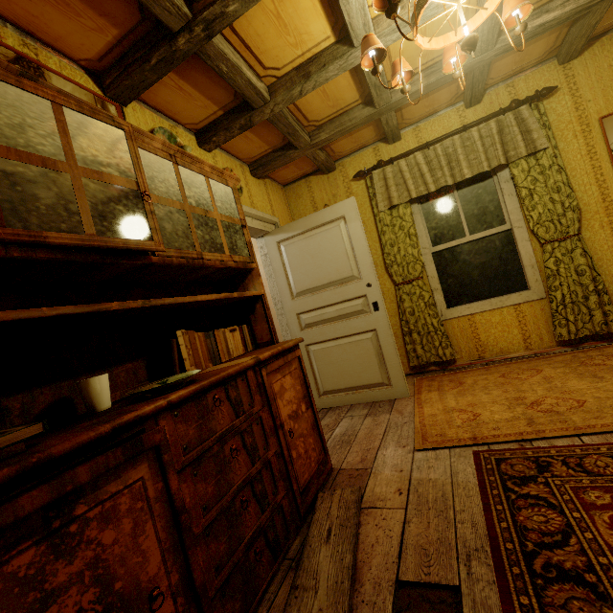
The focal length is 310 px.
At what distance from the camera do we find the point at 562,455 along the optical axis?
5.41ft

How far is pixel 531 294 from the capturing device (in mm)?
3299

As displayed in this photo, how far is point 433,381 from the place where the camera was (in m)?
3.36

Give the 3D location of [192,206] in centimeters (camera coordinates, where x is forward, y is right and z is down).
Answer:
(175, -65, -57)

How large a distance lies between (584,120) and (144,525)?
180 inches

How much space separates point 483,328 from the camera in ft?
11.5

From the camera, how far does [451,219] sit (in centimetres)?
363

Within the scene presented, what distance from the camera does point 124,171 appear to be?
4.33ft

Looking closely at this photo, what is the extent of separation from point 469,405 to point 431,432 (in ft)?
1.69

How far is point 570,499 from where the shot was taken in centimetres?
136

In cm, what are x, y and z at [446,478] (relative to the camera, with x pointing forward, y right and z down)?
(174, 80, 97)

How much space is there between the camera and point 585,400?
2.12 metres

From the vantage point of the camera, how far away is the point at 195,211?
5.79ft

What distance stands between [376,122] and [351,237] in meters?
1.37

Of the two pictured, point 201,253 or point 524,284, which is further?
point 524,284

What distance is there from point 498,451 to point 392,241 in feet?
8.17

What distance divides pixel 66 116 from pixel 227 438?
1420 millimetres

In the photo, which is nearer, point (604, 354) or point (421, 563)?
point (421, 563)

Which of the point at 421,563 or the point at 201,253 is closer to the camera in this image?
the point at 421,563

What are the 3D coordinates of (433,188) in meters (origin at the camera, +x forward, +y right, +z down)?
(3.45, 1.43, -1.33)

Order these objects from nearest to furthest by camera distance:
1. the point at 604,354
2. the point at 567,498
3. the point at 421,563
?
the point at 421,563 → the point at 567,498 → the point at 604,354

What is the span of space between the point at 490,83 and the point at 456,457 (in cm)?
369

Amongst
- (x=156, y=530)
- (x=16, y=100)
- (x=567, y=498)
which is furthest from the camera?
(x=567, y=498)
